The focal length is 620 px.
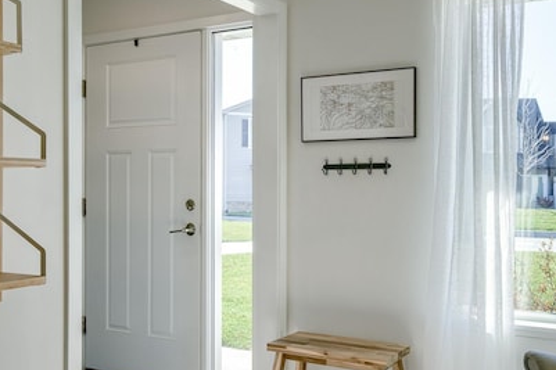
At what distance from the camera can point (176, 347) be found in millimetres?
3757

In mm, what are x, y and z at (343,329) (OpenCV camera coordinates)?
(341, 751, 3190)

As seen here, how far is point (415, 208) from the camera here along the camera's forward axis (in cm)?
298

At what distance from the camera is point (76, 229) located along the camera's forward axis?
2235mm

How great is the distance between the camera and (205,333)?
3656mm

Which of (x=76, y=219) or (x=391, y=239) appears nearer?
(x=76, y=219)

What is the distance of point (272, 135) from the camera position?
3.34 m

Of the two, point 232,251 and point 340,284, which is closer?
point 340,284

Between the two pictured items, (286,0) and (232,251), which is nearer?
(286,0)

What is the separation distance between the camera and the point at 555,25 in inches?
109

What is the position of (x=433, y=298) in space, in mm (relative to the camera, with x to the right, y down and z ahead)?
(712, 521, 2773)

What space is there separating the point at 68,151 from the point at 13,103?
248 millimetres

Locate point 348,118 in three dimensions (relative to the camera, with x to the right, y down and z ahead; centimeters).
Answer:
(36, -34, 314)

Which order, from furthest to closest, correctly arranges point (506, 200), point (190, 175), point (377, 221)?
point (190, 175), point (377, 221), point (506, 200)

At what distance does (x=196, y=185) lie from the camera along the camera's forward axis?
3.70 meters

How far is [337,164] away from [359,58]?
552 millimetres

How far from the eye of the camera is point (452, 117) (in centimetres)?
275

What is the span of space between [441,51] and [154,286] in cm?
222

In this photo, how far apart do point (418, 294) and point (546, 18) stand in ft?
4.73

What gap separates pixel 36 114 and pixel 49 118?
0.05 m

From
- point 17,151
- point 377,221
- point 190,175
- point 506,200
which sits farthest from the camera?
point 190,175

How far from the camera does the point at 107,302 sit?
13.2 ft

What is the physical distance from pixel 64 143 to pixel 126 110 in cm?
183
